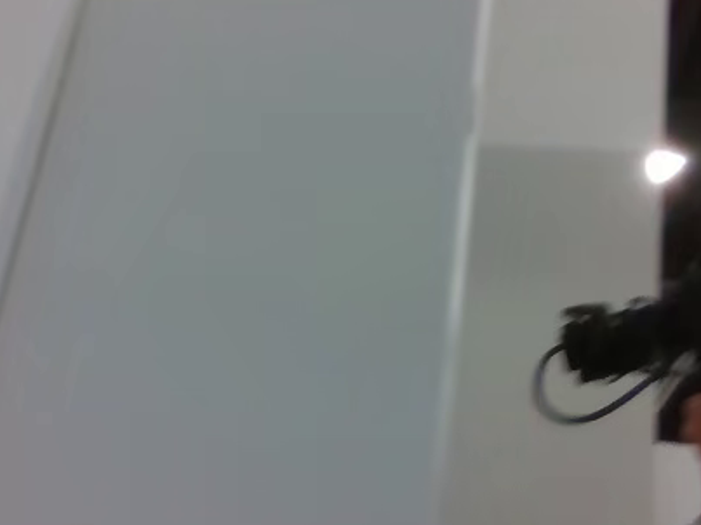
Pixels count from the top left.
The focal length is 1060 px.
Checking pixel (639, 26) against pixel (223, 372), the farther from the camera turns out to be pixel (639, 26).
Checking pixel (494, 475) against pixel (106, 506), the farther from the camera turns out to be pixel (494, 475).
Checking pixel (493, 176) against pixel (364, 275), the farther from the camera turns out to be pixel (493, 176).
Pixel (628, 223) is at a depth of 4.9 feet.
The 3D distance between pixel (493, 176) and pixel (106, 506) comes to 3.0 feet.
